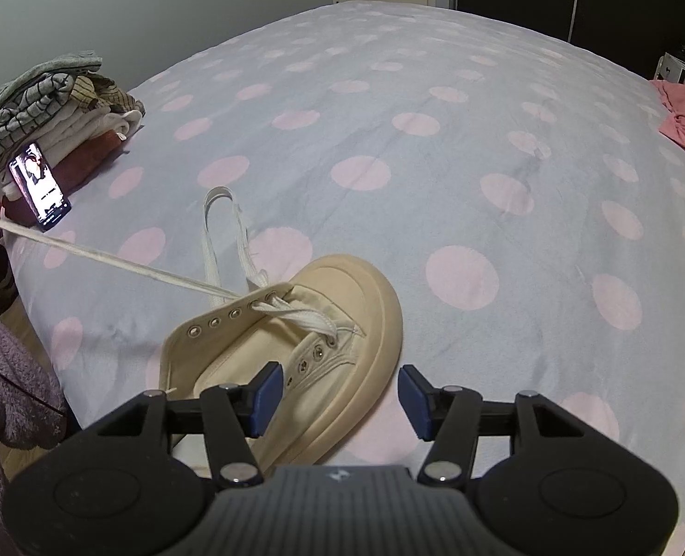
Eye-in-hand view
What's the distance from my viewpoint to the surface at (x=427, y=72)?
~62.4 centimetres

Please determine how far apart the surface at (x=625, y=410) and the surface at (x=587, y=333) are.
~8.6 centimetres

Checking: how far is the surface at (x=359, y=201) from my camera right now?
~38.9 centimetres

